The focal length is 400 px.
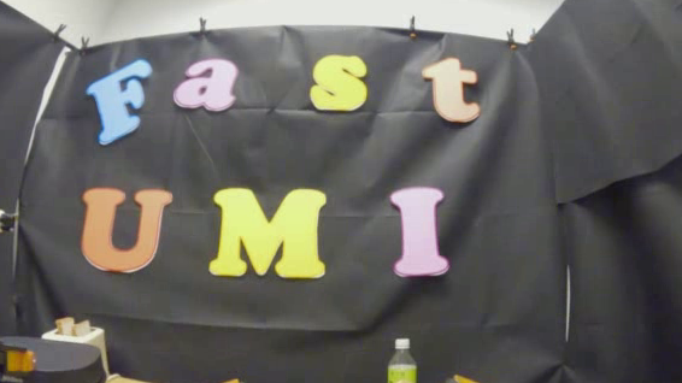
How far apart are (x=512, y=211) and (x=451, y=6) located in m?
1.168

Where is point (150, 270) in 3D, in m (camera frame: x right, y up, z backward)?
(-0.609, -0.268, -1.097)

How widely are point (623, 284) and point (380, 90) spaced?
1039mm

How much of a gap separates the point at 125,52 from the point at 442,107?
4.077ft

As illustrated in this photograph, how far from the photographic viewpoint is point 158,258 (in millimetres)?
1114

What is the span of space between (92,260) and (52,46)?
1006 mm

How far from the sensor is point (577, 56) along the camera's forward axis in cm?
97.6

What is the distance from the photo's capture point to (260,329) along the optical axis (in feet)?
3.515

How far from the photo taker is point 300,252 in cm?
116.6

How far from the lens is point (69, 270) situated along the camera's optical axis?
1026 mm

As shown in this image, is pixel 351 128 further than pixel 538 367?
Yes

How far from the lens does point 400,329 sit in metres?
1.068

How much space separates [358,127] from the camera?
126.8 centimetres

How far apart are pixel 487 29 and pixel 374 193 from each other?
37.06 inches

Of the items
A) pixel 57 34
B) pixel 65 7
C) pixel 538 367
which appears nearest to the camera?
pixel 538 367

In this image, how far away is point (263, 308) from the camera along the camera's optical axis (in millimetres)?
1096

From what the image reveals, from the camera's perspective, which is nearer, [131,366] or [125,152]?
[131,366]

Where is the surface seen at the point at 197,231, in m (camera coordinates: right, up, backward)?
(-0.457, -0.136, -1.161)

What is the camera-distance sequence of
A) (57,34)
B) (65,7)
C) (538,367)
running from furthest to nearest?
(65,7), (57,34), (538,367)

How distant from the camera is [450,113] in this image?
1.261 metres

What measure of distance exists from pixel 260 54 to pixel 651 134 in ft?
4.152

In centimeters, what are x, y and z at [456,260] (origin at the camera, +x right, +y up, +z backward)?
(35.0, -23.3, -111.9)
